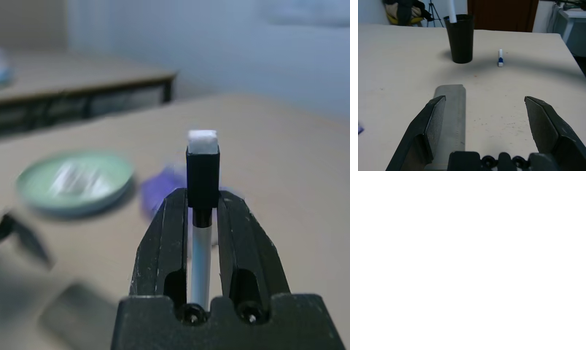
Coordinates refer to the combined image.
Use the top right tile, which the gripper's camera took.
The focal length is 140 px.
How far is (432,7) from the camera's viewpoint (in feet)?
6.445

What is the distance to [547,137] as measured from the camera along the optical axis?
8.2 cm

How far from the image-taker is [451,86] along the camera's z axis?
259 millimetres

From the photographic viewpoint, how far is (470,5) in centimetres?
180.5

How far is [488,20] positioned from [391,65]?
5.612 feet

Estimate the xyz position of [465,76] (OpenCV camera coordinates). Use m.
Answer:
(-0.016, -0.021, 0.335)

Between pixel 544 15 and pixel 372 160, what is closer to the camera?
pixel 372 160

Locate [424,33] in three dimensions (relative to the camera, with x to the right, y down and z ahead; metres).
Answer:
(-0.225, -0.246, 0.655)

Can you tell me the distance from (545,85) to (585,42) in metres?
1.563

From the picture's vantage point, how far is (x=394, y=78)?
34.1cm

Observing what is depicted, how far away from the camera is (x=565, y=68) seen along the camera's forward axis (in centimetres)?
35.2

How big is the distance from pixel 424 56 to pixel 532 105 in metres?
0.400

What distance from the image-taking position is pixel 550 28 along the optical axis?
175.9 centimetres

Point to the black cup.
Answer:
(460, 37)

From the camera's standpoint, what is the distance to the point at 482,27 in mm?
1906

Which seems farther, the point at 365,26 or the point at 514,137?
the point at 365,26

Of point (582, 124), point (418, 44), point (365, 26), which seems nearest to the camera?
point (582, 124)

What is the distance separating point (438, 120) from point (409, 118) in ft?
0.529
